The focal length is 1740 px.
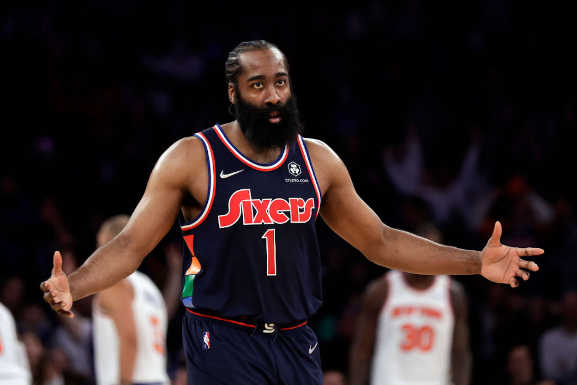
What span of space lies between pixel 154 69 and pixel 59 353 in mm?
7022

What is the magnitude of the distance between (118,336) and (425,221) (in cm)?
710

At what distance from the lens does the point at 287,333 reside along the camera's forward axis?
7.24m

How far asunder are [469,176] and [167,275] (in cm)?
411

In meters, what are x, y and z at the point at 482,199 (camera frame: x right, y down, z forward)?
(2.31, 0.09, 20.69)

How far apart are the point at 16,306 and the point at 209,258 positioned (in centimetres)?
1104

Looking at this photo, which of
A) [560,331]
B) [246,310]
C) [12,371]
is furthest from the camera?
[560,331]

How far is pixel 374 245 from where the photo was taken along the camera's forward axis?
309 inches

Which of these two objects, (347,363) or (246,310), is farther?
(347,363)

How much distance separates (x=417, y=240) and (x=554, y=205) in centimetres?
1226

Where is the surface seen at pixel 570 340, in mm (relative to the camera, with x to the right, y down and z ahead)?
(2775, 1457, 17125)

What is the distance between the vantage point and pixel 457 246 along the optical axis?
1895 centimetres

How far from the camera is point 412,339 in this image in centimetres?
1277

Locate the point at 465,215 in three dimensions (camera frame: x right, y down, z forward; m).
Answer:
(2.09, 0.27, 20.55)

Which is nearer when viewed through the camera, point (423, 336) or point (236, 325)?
point (236, 325)

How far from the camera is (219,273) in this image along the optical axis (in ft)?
23.1

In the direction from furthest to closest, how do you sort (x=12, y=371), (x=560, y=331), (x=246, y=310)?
1. (x=560, y=331)
2. (x=12, y=371)
3. (x=246, y=310)

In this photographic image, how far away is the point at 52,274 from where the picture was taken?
6535 millimetres

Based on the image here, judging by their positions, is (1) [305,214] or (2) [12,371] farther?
(2) [12,371]

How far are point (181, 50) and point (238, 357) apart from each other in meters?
16.6

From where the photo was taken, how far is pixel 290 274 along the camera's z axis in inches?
281

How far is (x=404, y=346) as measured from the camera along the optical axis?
12.7 metres

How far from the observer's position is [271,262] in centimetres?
706
